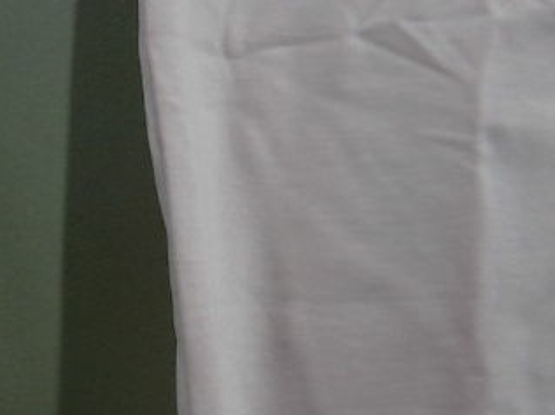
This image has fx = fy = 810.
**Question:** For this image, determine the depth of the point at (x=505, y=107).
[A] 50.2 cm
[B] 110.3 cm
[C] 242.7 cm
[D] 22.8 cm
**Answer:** [D] 22.8 cm

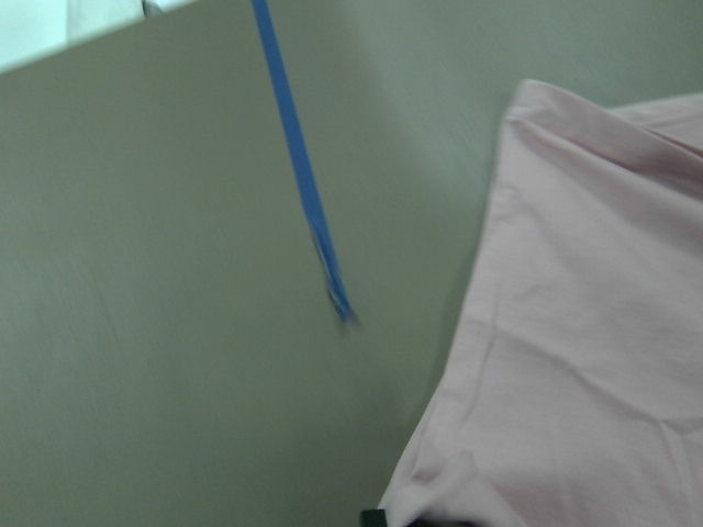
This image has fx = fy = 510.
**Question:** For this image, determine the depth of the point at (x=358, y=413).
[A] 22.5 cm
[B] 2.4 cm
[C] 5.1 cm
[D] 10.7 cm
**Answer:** [A] 22.5 cm

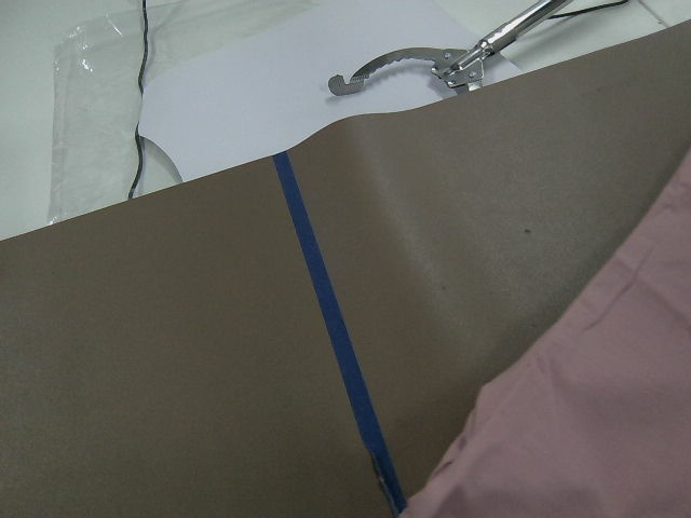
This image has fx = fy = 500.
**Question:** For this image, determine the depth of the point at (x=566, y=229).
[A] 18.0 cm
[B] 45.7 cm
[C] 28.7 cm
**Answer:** [C] 28.7 cm

